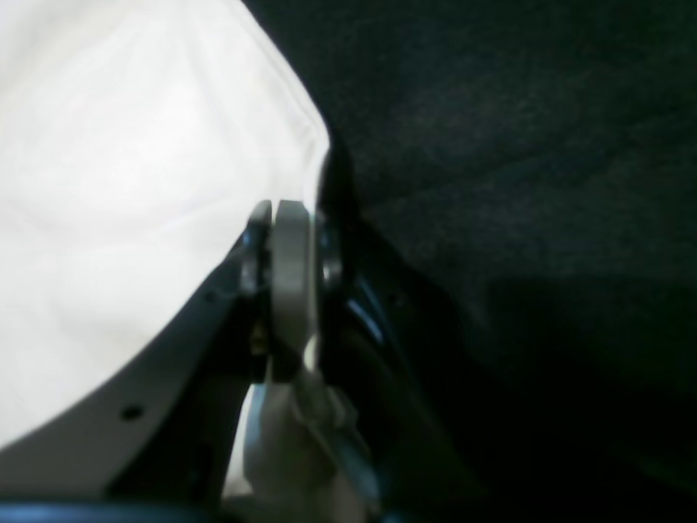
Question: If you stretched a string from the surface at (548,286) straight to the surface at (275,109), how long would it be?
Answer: 0.087 m

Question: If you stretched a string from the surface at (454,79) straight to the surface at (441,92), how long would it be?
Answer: 0.004 m

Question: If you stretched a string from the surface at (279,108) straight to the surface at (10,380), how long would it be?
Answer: 0.145 m

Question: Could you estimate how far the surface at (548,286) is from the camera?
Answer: 0.110 m

